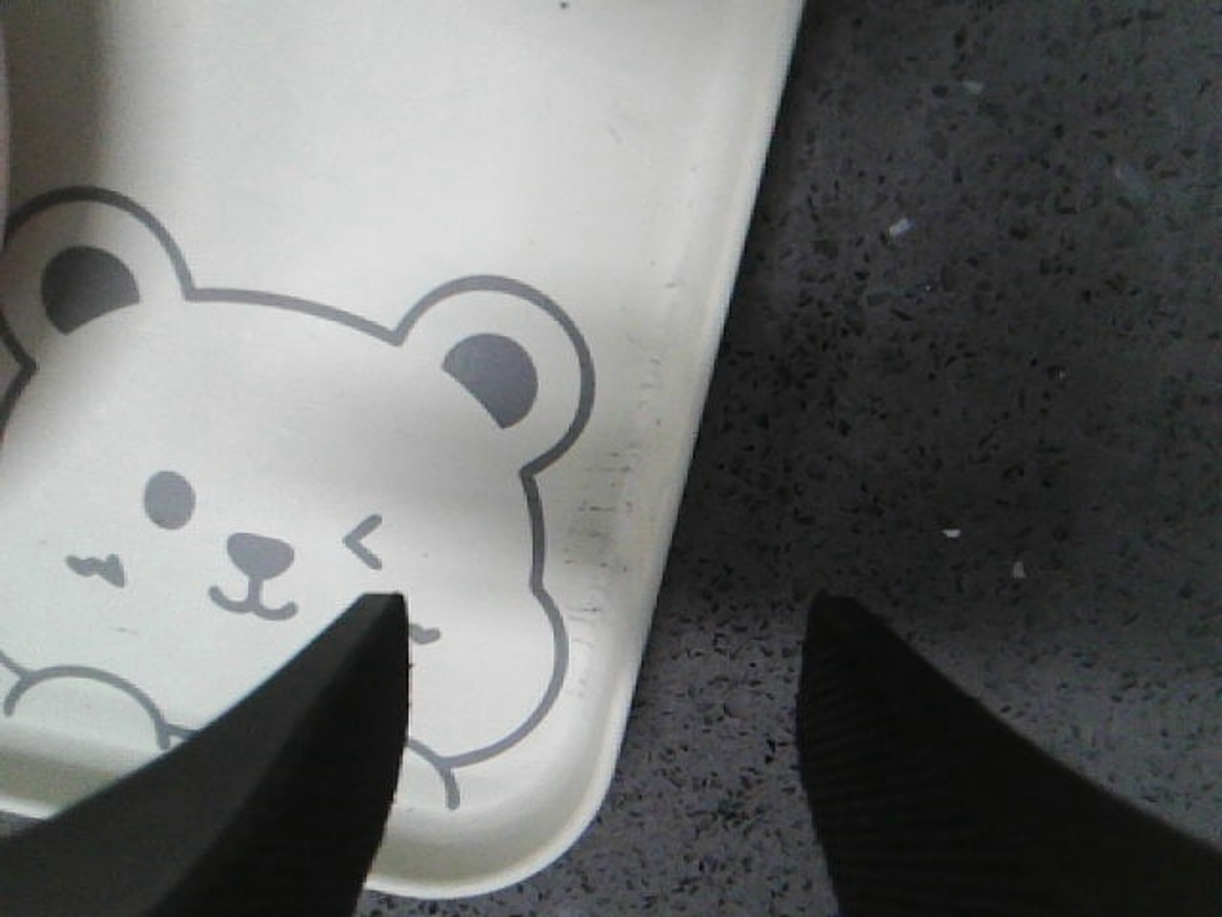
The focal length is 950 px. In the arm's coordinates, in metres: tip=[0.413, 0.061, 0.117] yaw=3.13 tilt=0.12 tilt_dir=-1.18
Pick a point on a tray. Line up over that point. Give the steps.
Tray: at (367, 285)
Spot straight below the gripper: (620, 534)
Offset right in the image ≈ -0.042 m
Offset up in the image ≈ 0.042 m
Image right, in the arm's axes = (cos(yaw), sin(yaw)) = (cos(3.13), sin(3.13)) = (-1.000, 0.012)
Image up, in the arm's axes = (-sin(yaw), cos(yaw)) = (-0.012, -1.000)
Move = offset right × image right + offset up × image up = -0.042 × (-1.000, 0.012) + 0.042 × (-0.012, -1.000) = (0.041, -0.043) m
Target = tip + move = (0.413, 0.061) + (0.041, -0.043) = (0.454, 0.018) m
Distance to move = √(0.041² + (-0.043)²) = 0.059 m
Lined up before moving (within 0.02 m)? 0.059 ≥ 0.02, so no
